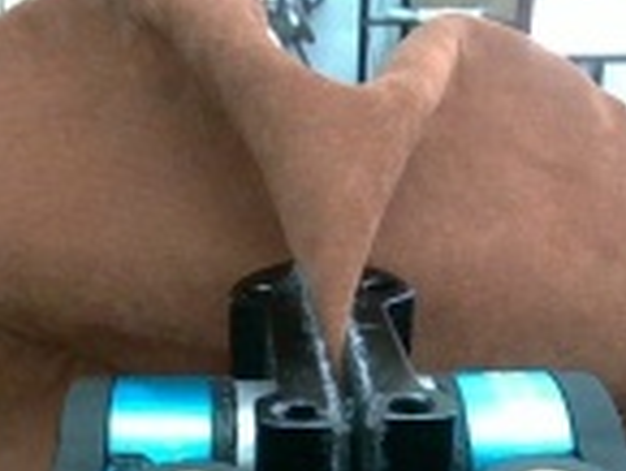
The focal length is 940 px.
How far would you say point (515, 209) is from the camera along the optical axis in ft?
0.449

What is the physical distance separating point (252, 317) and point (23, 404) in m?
0.044

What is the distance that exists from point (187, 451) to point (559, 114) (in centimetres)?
8.6

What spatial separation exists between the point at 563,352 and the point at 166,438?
0.068 m

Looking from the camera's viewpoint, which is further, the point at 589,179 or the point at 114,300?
the point at 589,179

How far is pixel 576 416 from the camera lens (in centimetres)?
8.8

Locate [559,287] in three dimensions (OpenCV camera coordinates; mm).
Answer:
(34, 7, 134)

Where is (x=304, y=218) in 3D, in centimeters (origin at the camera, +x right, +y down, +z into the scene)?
(-0.1, -0.2, 10.8)

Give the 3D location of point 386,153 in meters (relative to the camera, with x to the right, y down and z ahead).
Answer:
(0.008, -0.010, 0.115)

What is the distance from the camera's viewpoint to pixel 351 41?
11.755ft

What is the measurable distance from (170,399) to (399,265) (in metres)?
0.049

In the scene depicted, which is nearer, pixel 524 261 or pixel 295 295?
pixel 295 295

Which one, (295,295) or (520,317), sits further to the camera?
(520,317)

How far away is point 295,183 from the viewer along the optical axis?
0.109 metres

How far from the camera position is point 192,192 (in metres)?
0.126

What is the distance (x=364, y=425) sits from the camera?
0.083 metres

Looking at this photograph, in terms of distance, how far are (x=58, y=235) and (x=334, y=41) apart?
11.712 ft

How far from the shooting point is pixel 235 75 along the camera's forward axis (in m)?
0.116

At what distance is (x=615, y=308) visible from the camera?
0.443 feet

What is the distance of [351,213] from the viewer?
108 mm
